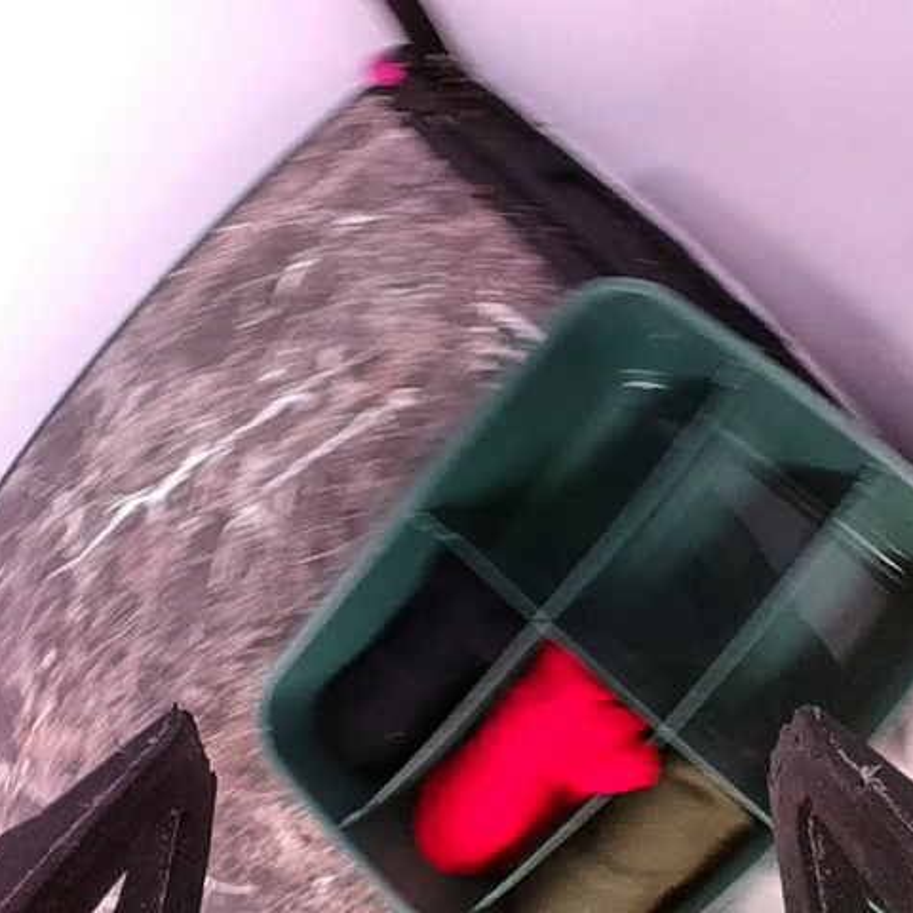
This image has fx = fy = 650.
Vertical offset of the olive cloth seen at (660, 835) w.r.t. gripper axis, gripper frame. The olive cloth seen at (660, 835) is 12.4 centimetres down.
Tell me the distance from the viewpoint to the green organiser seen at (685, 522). 27.9 centimetres.
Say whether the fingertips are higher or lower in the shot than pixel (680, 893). The fingertips are higher in the shot.
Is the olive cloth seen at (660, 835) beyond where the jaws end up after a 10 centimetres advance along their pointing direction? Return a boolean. false
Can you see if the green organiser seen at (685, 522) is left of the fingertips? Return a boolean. false
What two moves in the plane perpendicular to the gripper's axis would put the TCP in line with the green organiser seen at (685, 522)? Aligning the claw with the green organiser seen at (685, 522) in the gripper frame takes 8.6 centimetres right and 5.9 centimetres down.
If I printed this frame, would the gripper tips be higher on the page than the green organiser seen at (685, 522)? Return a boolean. False.
